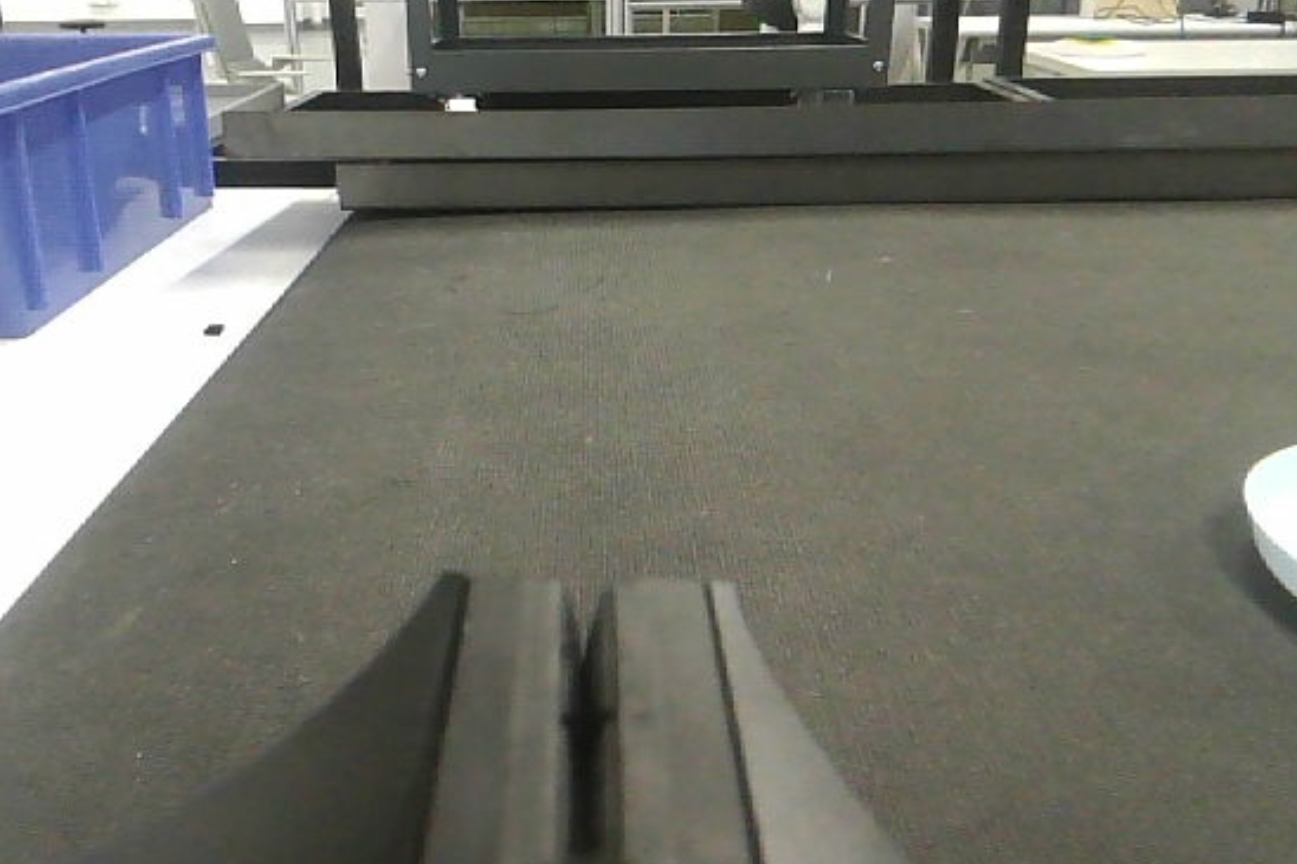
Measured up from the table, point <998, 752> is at 0.0 centimeters.
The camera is 21.6 centimeters above the table.
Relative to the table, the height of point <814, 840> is 15.9 centimeters.
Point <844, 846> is 15.9 centimeters above the table.
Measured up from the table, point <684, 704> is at 15.9 centimeters.
